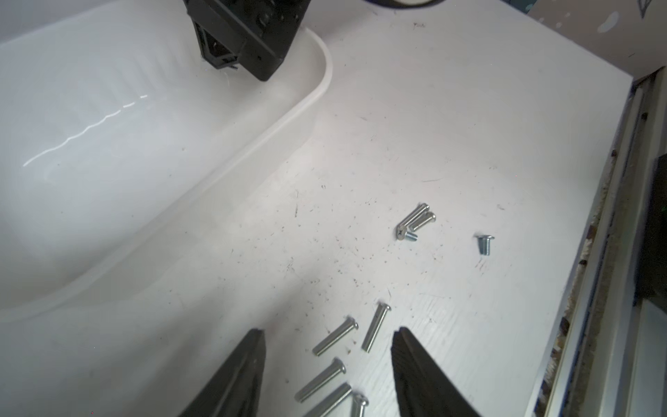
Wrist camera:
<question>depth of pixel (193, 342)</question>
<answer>I'd estimate 15.0 cm.</answer>
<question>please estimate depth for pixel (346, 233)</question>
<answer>Roughly 19.3 cm from the viewpoint.</answer>
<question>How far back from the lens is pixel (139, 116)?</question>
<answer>I'd estimate 20.9 cm.</answer>
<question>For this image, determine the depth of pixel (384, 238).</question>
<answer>Approximately 19.6 cm.</answer>
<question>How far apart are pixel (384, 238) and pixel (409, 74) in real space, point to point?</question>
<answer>Straight line: 20.6 cm.</answer>
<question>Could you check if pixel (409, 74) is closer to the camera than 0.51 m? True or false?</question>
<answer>True</answer>
